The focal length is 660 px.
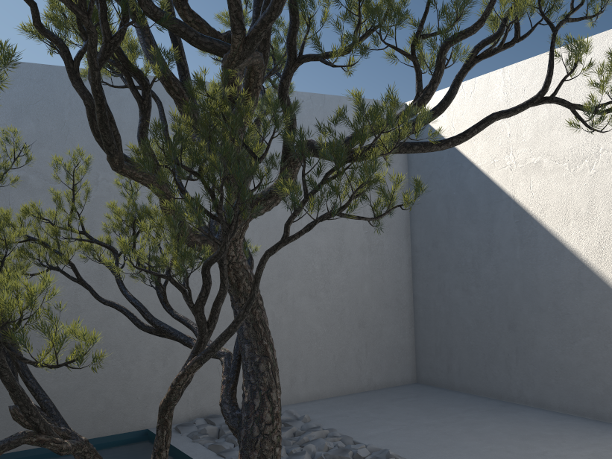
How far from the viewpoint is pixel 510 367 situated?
539cm

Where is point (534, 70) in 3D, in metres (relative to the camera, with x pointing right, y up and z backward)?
(1.77, 1.23, -5.20)

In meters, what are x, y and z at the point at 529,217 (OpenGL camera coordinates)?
(1.77, 0.09, -5.23)

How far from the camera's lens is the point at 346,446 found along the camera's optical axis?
167 inches

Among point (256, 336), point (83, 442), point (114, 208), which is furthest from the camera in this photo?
point (114, 208)

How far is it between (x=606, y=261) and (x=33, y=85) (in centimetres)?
426

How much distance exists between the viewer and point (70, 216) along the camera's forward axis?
8.51 ft

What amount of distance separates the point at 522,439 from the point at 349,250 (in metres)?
2.40

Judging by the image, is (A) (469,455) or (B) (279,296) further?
(B) (279,296)

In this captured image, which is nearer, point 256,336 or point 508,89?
point 256,336

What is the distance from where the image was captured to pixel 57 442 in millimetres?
1713

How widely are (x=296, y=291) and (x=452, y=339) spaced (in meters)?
1.51

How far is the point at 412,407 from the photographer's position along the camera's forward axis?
5345mm

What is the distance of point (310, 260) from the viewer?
589cm

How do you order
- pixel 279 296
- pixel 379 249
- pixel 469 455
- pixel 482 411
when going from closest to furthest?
1. pixel 469 455
2. pixel 482 411
3. pixel 279 296
4. pixel 379 249

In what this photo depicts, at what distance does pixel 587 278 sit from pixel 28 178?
4.09 meters

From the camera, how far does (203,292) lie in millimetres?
1850

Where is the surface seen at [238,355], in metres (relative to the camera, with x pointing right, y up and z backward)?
(-0.25, -0.47, -2.45)

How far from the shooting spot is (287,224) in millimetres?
1732

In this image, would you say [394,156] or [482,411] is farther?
[394,156]

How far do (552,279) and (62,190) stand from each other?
12.2ft

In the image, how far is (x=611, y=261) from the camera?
4610 mm

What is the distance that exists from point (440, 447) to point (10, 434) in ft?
9.75
